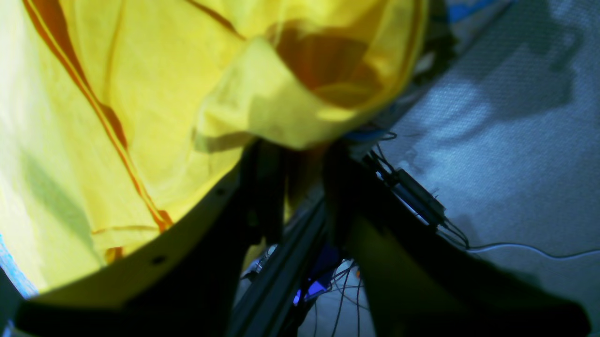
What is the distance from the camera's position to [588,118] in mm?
601

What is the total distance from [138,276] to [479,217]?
3.183 ft

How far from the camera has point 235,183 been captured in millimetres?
85

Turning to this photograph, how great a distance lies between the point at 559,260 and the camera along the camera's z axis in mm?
769

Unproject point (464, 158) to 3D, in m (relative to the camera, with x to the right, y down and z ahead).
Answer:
(0.477, -0.029, 0.745)

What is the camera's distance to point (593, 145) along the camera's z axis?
0.620 meters

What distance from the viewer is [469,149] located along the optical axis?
0.730 metres

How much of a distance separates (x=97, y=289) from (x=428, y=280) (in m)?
0.064

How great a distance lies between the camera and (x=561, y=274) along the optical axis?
78.4 centimetres

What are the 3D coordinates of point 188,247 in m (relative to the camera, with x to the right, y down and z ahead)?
(-0.027, 0.019, 0.061)

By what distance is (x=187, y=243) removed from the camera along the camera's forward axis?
0.062 metres

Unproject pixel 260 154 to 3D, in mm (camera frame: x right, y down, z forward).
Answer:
(-15, -5, 97)

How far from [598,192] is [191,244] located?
3.290 feet

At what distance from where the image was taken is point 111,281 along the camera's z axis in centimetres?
4.9

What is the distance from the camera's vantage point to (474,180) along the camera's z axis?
762mm
